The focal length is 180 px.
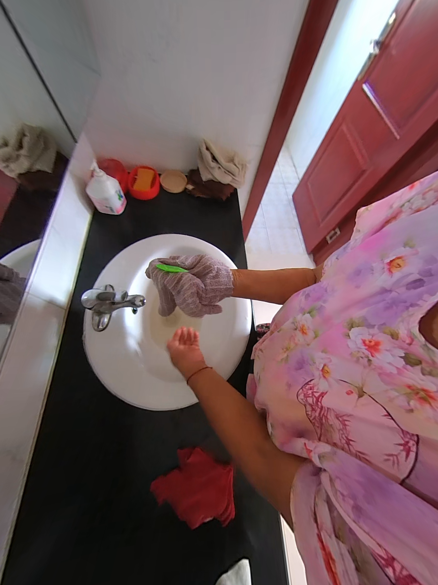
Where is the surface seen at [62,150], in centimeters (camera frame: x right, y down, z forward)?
(-56.6, -51.1, 66.4)

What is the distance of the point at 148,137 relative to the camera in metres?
0.702

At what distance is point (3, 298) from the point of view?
0.349 metres

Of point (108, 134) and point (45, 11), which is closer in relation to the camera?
point (45, 11)

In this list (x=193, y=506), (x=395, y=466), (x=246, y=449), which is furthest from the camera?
(x=193, y=506)

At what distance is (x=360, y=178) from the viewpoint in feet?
3.551

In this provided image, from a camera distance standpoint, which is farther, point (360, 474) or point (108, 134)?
point (108, 134)

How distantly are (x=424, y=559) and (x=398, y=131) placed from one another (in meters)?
1.409

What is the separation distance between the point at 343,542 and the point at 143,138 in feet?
3.345

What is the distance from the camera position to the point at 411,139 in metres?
0.845

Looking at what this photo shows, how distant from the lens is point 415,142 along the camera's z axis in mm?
843

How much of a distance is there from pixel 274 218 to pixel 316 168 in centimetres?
50.0

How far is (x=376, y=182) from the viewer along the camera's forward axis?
101.8 centimetres

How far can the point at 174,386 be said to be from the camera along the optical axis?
17.75 inches

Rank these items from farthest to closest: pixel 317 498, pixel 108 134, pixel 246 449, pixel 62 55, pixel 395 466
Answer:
pixel 108 134 → pixel 62 55 → pixel 246 449 → pixel 317 498 → pixel 395 466

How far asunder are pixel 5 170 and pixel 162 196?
515 millimetres

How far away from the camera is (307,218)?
1719mm

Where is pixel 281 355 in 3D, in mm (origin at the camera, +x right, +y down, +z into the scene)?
(93, 92, 270)

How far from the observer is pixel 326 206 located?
1540 mm

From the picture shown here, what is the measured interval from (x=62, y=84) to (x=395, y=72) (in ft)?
5.049

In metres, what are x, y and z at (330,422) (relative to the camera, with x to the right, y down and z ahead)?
(0.104, 0.121, 0.171)

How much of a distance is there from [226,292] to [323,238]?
1.408 m

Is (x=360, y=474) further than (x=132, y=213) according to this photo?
No
